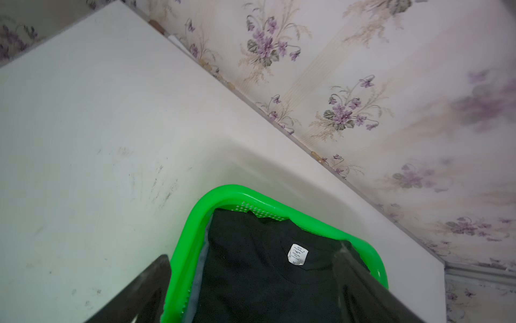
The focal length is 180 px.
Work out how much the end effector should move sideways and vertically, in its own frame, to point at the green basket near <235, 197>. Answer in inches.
Left by 1.1 in and down by 3.0 in.
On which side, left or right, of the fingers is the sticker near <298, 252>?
Right.
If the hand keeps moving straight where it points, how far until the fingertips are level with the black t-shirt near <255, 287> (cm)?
10.7 cm.
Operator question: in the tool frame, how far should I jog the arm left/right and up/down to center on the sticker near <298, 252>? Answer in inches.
Right by 3.0 in and down by 7.7 in.
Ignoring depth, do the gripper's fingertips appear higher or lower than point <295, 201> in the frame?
Lower.
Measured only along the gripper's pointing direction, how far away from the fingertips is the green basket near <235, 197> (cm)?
14.7 cm.
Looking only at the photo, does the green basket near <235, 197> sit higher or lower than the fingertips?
Higher.
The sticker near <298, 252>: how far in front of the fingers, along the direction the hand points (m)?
0.155 m.
